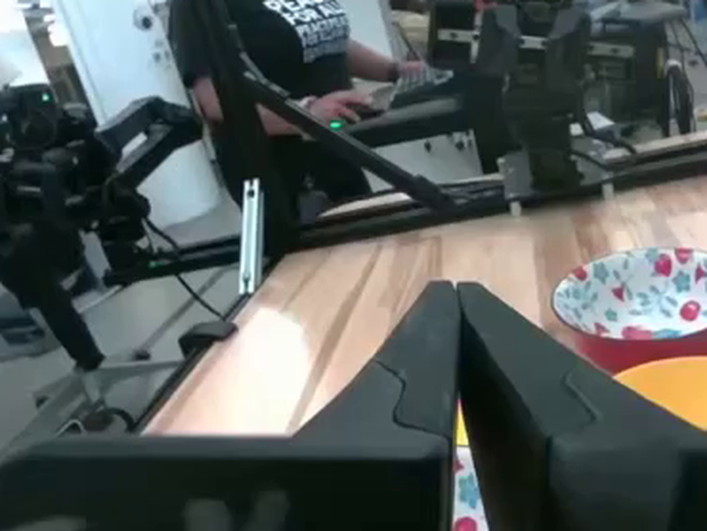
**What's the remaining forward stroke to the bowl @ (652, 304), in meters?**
0.287m

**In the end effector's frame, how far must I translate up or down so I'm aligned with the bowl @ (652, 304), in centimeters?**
16.9cm down

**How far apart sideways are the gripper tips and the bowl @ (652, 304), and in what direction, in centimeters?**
17.0cm to the right

